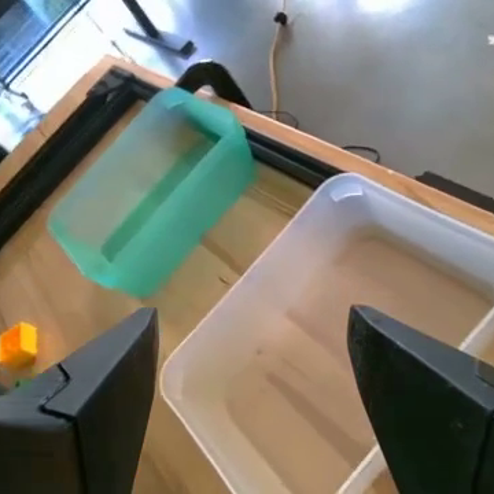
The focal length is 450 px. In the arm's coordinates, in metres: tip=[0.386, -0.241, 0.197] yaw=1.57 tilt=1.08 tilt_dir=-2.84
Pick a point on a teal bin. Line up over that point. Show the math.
Teal bin: pixel (169, 163)
Where the gripper would land: (407, 468)
Error right in the image ≈ -0.168 m
Error up in the image ≈ 0.315 m
Image right, in the arm's axes = (cos(yaw), sin(yaw)) = (cos(1.57), sin(1.57)) = (0.001, 1.000)
Image up, in the arm's axes = (-sin(yaw), cos(yaw)) = (-1.000, 0.001)
Move = error right * image right + error up * image up = -0.168 * (0.001, 1.000) + 0.315 * (-1.000, 0.001) = (-0.315, -0.168) m
New position = tip + move = (0.386, -0.241) + (-0.315, -0.168) = (0.071, -0.409) m
Distance to move = sqrt((-0.315)^2 + (-0.168)^2) = 0.357 m
Already lined up (within 0.02 m)? 0.357 >= 0.02, so no
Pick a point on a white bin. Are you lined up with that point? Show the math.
White bin: pixel (260, 393)
Where the gripper would land: (407, 468)
Error right in the image ≈ -0.086 m
Error up in the image ≈ 0.056 m
Image right, in the arm's axes = (cos(yaw), sin(yaw)) = (cos(1.57), sin(1.57)) = (0.001, 1.000)
Image up, in the arm's axes = (-sin(yaw), cos(yaw)) = (-1.000, 0.001)
Move = error right * image right + error up * image up = -0.086 * (0.001, 1.000) + 0.056 * (-1.000, 0.001) = (-0.056, -0.086) m
New position = tip + move = (0.386, -0.241) + (-0.056, -0.086) = (0.330, -0.327) m
Distance to move = sqrt((-0.056)^2 + (-0.086)^2) = 0.103 m
Lined up (within 0.02 m)? 0.103 >= 0.02, so no
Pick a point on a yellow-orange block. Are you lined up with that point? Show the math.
Yellow-orange block: pixel (17, 349)
Where the gripper would land: (407, 468)
Error right in the image ≈ -0.326 m
Error up in the image ≈ 0.129 m
Image right, in the arm's axes = (cos(yaw), sin(yaw)) = (cos(1.57), sin(1.57)) = (0.001, 1.000)
Image up, in the arm's axes = (-sin(yaw), cos(yaw)) = (-1.000, 0.001)
Move = error right * image right + error up * image up = -0.326 * (0.001, 1.000) + 0.129 * (-1.000, 0.001) = (-0.129, -0.326) m
New position = tip + move = (0.386, -0.241) + (-0.129, -0.326) = (0.257, -0.567) m
Distance to move = sqrt((-0.129)^2 + (-0.326)^2) = 0.351 m
Lined up (within 0.02 m)? 0.351 >= 0.02, so no
